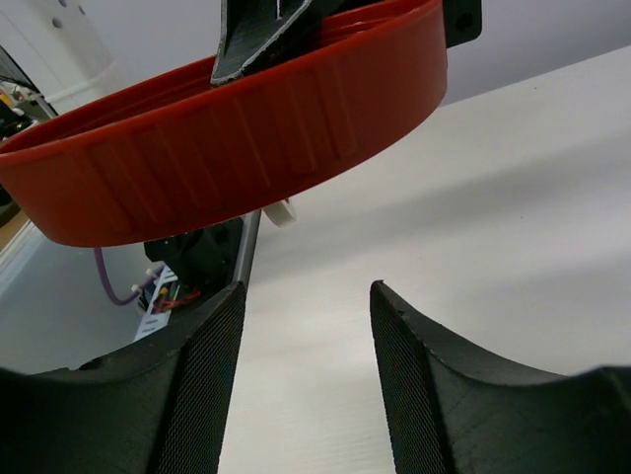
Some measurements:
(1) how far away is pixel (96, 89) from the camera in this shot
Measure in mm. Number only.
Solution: 314
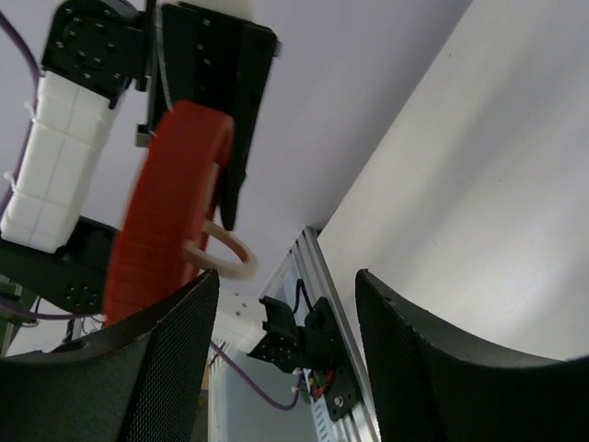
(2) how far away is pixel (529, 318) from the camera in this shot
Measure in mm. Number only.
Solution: 332
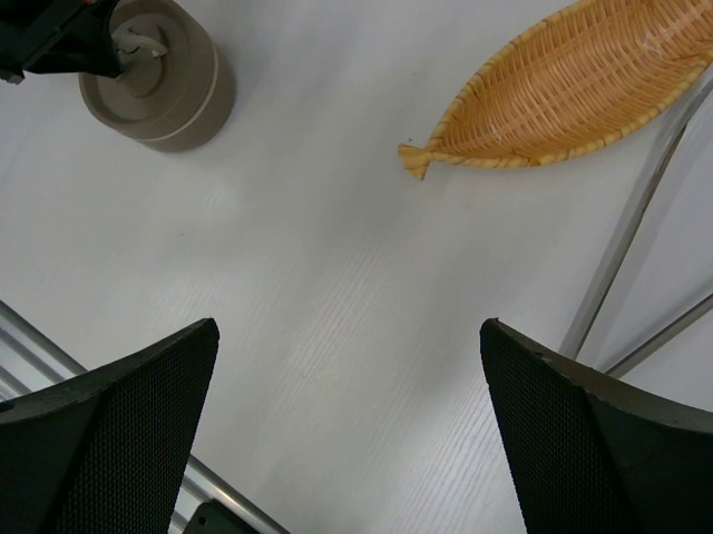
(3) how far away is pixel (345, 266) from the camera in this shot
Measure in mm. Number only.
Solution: 364
